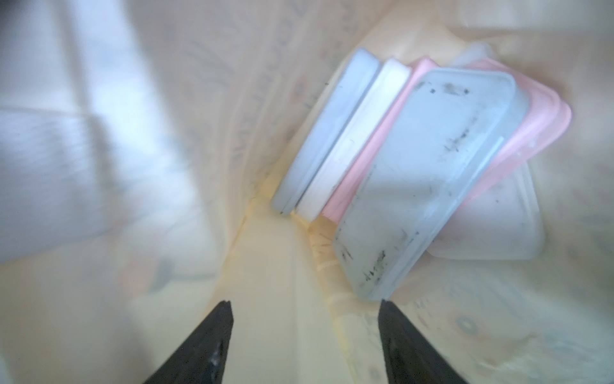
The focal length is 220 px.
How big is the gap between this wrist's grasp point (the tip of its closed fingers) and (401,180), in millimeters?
146

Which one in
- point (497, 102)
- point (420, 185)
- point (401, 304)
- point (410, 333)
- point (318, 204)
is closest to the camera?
point (410, 333)

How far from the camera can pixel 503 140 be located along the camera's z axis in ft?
0.480

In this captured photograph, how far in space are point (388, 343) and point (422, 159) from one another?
0.142m

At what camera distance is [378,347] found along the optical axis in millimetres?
169

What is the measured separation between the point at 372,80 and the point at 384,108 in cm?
3.0

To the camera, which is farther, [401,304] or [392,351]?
[401,304]

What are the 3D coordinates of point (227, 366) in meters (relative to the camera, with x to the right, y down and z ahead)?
(-0.039, 0.083, 0.109)

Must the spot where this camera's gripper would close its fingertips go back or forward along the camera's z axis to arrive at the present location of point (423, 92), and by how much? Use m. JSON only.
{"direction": "forward", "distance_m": 0.094}

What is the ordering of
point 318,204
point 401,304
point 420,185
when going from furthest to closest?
point 318,204 > point 401,304 > point 420,185

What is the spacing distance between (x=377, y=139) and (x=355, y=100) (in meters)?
0.047

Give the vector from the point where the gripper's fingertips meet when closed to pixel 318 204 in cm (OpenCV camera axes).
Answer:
(1.7, -3.3, 18.1)

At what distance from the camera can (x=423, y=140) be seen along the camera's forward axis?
0.598 feet

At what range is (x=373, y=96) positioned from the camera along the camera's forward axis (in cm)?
22.9

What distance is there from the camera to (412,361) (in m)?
0.068

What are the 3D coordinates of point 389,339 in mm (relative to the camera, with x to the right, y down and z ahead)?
(33, 54, 84)

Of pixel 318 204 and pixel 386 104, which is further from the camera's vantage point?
pixel 318 204

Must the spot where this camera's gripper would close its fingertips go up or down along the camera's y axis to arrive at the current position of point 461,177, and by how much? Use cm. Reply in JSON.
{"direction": "up", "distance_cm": 5.9}

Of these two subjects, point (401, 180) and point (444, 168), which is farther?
point (401, 180)

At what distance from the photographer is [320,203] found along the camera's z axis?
0.275 m

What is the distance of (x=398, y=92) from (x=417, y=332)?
0.690 feet

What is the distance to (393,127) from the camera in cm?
21.1

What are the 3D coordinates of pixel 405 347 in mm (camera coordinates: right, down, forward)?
(34, 49, 71)

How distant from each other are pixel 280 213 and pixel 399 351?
214 mm

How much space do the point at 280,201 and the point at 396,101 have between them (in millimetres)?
170

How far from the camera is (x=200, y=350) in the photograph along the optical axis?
6.8cm

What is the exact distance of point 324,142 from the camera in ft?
0.825
